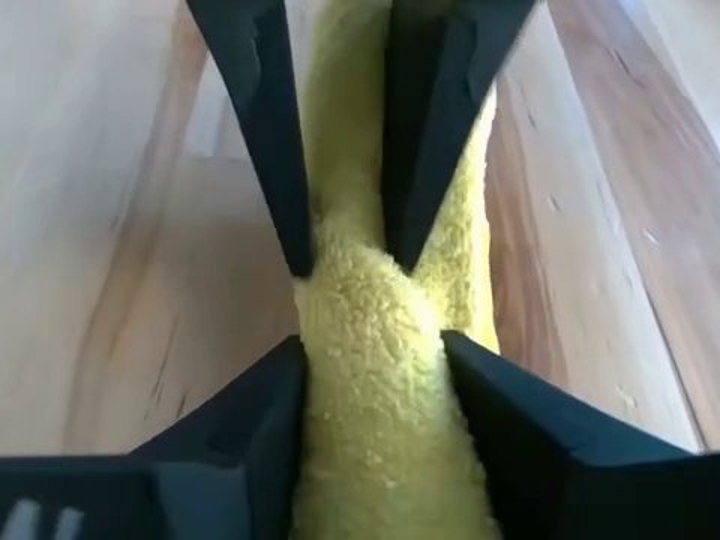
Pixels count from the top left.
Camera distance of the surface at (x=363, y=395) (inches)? 3
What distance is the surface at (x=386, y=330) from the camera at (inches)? 4
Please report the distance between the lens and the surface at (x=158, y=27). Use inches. 6
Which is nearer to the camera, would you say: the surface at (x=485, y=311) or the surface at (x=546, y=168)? surface at (x=485, y=311)
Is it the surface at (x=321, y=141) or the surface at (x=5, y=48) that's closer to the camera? surface at (x=321, y=141)
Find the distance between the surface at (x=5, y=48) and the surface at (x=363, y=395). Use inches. 6
